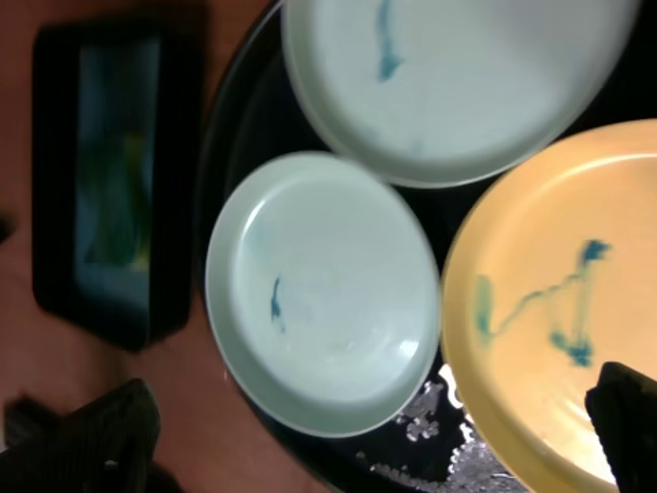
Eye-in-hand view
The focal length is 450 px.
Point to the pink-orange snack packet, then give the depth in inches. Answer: I can't tell, because I don't see any pink-orange snack packet.
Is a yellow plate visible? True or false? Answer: true
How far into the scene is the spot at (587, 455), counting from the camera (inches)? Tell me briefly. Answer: Estimated at 8.4 inches.
